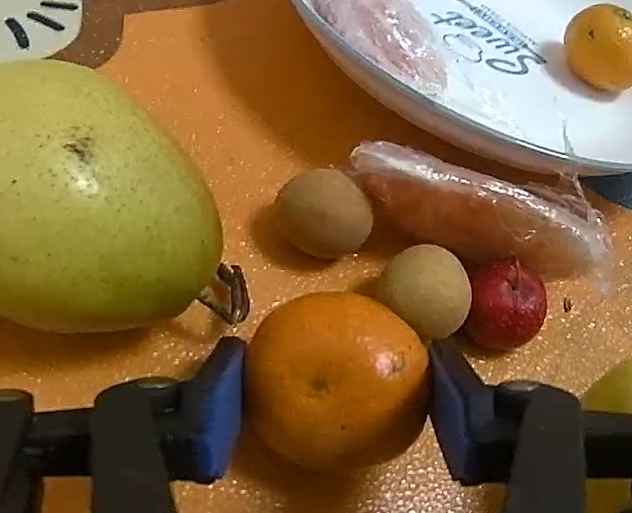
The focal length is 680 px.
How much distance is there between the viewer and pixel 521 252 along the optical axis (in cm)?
18.4

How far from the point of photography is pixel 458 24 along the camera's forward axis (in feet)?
0.911

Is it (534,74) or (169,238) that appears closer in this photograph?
(169,238)

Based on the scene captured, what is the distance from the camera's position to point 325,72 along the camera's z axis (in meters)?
0.247

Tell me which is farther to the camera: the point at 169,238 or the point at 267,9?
the point at 267,9

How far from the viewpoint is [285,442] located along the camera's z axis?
13.6cm

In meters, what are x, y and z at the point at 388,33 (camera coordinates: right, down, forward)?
(0.025, -0.077, 0.226)

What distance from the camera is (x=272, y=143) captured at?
8.66 inches

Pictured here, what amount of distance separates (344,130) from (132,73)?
0.251 ft

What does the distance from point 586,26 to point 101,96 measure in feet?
0.683

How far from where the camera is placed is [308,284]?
0.632ft

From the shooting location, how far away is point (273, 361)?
0.447 feet

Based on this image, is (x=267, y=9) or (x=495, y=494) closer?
(x=495, y=494)

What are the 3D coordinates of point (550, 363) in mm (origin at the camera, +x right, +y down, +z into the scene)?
(70, 33, 196)

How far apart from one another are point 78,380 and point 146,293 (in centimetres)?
3.6

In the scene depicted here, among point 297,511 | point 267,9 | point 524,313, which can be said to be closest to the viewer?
point 297,511

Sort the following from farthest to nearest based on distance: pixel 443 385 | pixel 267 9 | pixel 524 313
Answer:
pixel 267 9, pixel 524 313, pixel 443 385

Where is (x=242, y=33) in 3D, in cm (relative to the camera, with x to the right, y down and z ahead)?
(-2.9, -8.5, 24.9)

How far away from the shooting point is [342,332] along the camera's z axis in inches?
5.33

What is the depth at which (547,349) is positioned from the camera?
0.199m

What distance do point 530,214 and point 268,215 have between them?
0.076 metres

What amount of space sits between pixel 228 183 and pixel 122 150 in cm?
7.1

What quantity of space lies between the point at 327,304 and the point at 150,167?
47 mm
